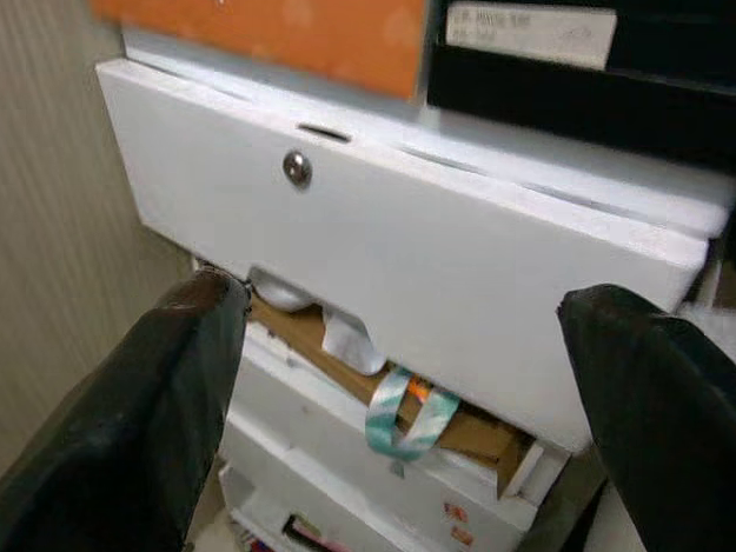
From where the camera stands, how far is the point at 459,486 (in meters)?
0.382

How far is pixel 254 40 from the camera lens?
0.257 metres

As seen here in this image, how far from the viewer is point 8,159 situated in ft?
1.069

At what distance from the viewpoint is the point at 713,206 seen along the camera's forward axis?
0.583 feet

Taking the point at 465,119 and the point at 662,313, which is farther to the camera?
the point at 465,119

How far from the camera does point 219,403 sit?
83 millimetres

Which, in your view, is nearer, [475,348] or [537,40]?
[537,40]

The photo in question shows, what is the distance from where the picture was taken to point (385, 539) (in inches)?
19.62

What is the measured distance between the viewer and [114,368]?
0.063 m

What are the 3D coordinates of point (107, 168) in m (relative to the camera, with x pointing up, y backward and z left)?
(0.086, -0.381, 0.208)

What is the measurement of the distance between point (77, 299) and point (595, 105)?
0.410 metres

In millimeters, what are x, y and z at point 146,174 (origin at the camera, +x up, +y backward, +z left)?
(78, -370, 172)

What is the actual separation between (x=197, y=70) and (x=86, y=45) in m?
0.099

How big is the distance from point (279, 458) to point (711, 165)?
0.507m

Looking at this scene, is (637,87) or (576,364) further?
(637,87)

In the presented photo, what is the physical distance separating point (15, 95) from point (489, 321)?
0.334 meters

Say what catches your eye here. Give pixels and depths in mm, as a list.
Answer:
- teal ribbon [380, 425]: 372 mm

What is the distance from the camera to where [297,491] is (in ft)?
1.878
